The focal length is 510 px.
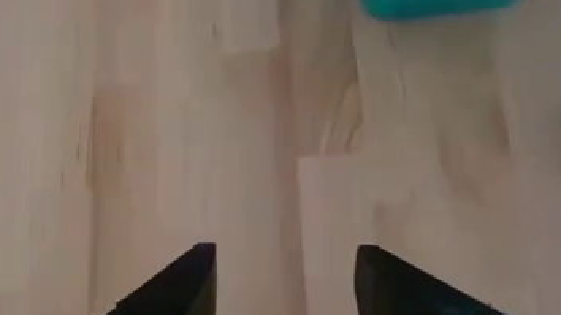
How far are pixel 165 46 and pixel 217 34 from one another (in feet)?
0.126

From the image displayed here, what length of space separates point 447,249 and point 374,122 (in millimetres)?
95

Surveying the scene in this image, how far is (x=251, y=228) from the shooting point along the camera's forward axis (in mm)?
332

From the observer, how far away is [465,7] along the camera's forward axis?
14.37 inches

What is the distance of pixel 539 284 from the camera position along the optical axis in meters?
0.326

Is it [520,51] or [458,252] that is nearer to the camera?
[458,252]

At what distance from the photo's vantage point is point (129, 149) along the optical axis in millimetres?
346

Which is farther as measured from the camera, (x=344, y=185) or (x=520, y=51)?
(x=520, y=51)

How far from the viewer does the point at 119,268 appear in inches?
12.75

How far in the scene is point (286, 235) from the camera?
33.2 centimetres

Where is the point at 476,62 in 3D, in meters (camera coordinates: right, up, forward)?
(0.134, 0.065, 0.366)

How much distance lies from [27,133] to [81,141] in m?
0.040

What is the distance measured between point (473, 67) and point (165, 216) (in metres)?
0.233

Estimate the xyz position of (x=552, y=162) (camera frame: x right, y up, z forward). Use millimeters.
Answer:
(177, -3, 347)

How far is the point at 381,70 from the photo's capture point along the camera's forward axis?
14.31 inches

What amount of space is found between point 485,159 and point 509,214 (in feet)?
0.127

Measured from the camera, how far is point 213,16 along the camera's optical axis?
1.225ft

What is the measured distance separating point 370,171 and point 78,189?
19.6 cm

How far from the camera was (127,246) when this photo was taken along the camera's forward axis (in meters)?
0.328

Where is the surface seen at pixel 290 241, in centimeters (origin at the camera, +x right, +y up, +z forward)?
(0.6, -5.4, 33.0)

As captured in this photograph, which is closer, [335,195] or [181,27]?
[335,195]
